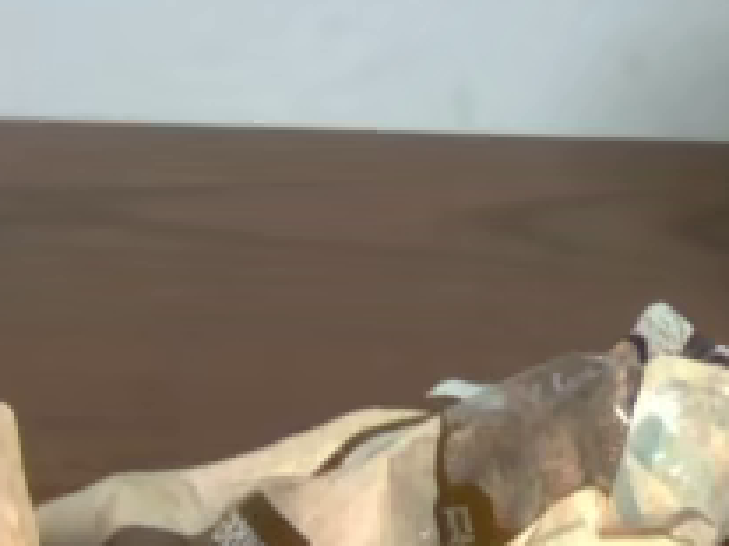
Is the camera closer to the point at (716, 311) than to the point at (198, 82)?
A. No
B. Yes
B
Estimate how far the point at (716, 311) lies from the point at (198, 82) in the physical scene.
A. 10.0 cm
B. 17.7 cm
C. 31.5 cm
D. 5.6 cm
C
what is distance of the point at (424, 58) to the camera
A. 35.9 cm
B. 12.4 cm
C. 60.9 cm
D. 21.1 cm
C
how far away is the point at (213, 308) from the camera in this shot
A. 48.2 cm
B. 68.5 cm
A
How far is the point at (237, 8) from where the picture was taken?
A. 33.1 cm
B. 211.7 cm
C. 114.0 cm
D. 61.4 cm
D
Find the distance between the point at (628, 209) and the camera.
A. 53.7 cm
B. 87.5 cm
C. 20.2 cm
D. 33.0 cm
A
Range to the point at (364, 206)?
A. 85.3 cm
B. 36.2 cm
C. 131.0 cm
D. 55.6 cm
D
